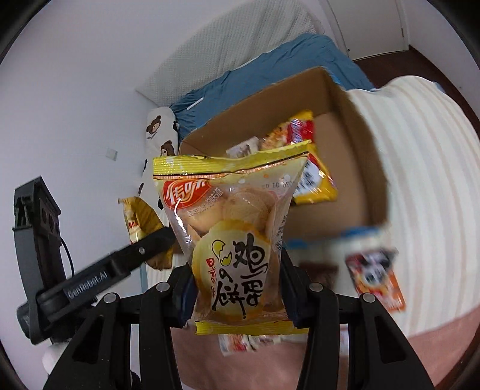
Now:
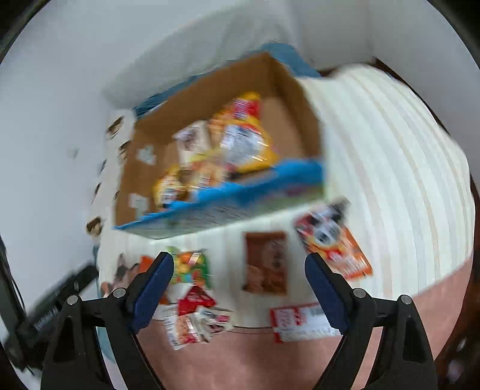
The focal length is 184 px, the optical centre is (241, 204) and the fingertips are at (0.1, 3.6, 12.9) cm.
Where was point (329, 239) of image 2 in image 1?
[375, 281]
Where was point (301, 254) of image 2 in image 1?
[349, 287]
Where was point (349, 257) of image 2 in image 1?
[389, 298]
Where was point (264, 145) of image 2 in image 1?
[320, 176]
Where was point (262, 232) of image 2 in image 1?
[317, 263]
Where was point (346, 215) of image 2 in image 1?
[393, 263]
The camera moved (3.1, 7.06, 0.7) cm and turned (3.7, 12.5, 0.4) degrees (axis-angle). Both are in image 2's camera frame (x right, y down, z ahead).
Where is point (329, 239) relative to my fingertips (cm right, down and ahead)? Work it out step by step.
Same point in image 1: (375, 281)
Lens distortion: too large to triangulate
Estimated depth: about 23.2 cm
Right of the camera: about 12.3 cm
Down from the camera: about 4.9 cm
From the fingertips = (right, down, depth) - fingertips = (12.3, 4.9, 23.2) - (0.1, 3.6, 12.9) = (12.2, 1.3, 10.3) cm
Between the fingers? no
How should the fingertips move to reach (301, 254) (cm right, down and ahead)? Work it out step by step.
Same point in image 1: (349, 287)
Lens distortion: too large to triangulate
Estimated depth: about 24.6 cm
Right of the camera: about 8.5 cm
Down from the camera: about 7.0 cm
From the fingertips = (right, down, depth) - fingertips = (8.5, 7.0, 24.6) - (0.1, 3.6, 12.9) = (8.4, 3.4, 11.7) cm
Between the fingers? no
